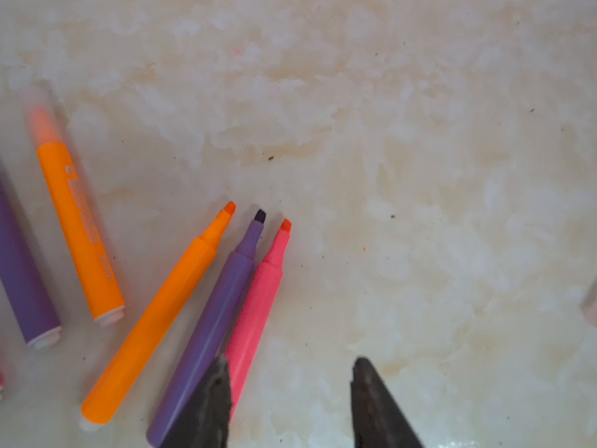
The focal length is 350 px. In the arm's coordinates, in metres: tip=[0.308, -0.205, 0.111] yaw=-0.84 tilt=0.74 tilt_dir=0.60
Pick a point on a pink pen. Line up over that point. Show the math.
Pink pen: at (244, 342)
Where the gripper would land: (263, 332)
Error right in the image ≈ -0.010 m
Error up in the image ≈ -0.005 m
Image right, in the arm's axes = (cos(yaw), sin(yaw)) = (cos(-0.84), sin(-0.84)) = (0.667, -0.745)
Image up, in the arm's axes = (-sin(yaw), cos(yaw)) = (0.745, 0.667)
Move = error right × image right + error up × image up = -0.010 × (0.667, -0.745) + (-0.005) × (0.745, 0.667) = (-0.010, 0.004) m
Target = tip + move = (0.308, -0.205) + (-0.010, 0.004) = (0.298, -0.201) m
Length of the move = √((-0.010)² + 0.004²) = 0.011 m
Lined up before the move (within 0.02 m)? 0.011 < 0.02, so yes
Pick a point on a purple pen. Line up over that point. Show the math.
Purple pen: at (14, 261)
Where the gripper would land: (263, 332)
Error right in the image ≈ -0.127 m
Error up in the image ≈ 0.034 m
Image right, in the arm's axes = (cos(yaw), sin(yaw)) = (cos(-0.84), sin(-0.84)) = (0.667, -0.745)
Image up, in the arm's axes = (-sin(yaw), cos(yaw)) = (0.745, 0.667)
Move = error right × image right + error up × image up = -0.127 × (0.667, -0.745) + 0.034 × (0.745, 0.667) = (-0.059, 0.117) m
Target = tip + move = (0.308, -0.205) + (-0.059, 0.117) = (0.249, -0.088) m
Length of the move = √((-0.059)² + 0.117²) = 0.131 m
Lined up before the move (within 0.02 m)? 0.131 ≥ 0.02, so no
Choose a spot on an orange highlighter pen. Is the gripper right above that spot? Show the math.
Orange highlighter pen: at (96, 276)
Where the gripper would land: (263, 332)
Error right in the image ≈ -0.086 m
Error up in the image ≈ 0.027 m
Image right, in the arm's axes = (cos(yaw), sin(yaw)) = (cos(-0.84), sin(-0.84)) = (0.667, -0.745)
Image up, in the arm's axes = (-sin(yaw), cos(yaw)) = (0.745, 0.667)
Move = error right × image right + error up × image up = -0.086 × (0.667, -0.745) + 0.027 × (0.745, 0.667) = (-0.037, 0.082) m
Target = tip + move = (0.308, -0.205) + (-0.037, 0.082) = (0.271, -0.123) m
Length of the move = √((-0.037)² + 0.082²) = 0.090 m
Lined up (within 0.02 m)? 0.090 ≥ 0.02, so no
